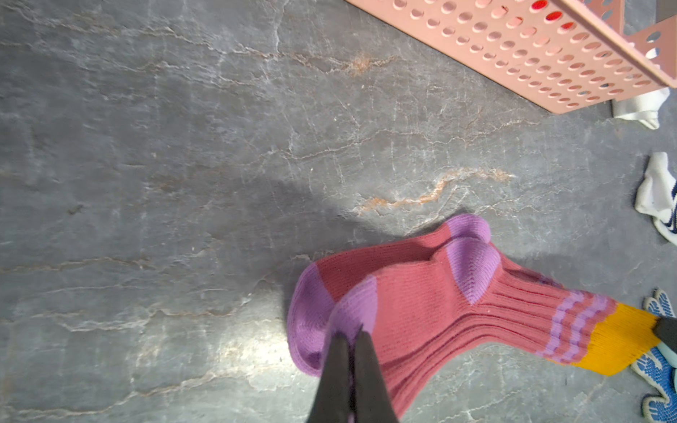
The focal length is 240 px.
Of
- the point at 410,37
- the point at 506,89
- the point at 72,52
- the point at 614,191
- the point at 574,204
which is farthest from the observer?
the point at 614,191

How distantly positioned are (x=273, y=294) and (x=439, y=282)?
0.12 m

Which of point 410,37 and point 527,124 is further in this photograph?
point 527,124

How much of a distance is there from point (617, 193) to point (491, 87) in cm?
24.4

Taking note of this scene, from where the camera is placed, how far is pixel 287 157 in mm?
165

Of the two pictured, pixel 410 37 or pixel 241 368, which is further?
pixel 410 37

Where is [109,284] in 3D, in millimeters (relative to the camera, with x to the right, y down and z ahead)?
(-122, 36, 132)

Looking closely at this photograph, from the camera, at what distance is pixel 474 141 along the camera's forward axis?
8.80 inches

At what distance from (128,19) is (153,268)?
13.0 cm

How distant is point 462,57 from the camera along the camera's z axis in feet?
0.68

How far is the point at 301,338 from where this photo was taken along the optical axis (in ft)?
0.51

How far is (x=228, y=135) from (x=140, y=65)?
0.06 meters

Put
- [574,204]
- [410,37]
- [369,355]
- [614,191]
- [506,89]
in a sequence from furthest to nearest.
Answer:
1. [614,191]
2. [574,204]
3. [506,89]
4. [410,37]
5. [369,355]

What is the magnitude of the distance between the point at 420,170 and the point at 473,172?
0.06 m

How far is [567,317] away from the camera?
0.21 metres

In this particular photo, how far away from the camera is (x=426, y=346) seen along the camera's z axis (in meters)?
0.19

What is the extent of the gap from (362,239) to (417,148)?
0.09 metres

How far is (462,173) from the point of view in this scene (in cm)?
21.8

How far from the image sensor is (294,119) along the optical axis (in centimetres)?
16.7

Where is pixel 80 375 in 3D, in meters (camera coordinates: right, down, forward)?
(-0.132, 0.078, 0.127)

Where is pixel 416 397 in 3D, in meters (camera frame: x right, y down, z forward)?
(0.063, 0.140, 0.195)

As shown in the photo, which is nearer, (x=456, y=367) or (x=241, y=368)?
(x=241, y=368)

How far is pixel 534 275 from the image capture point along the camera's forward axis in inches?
9.37
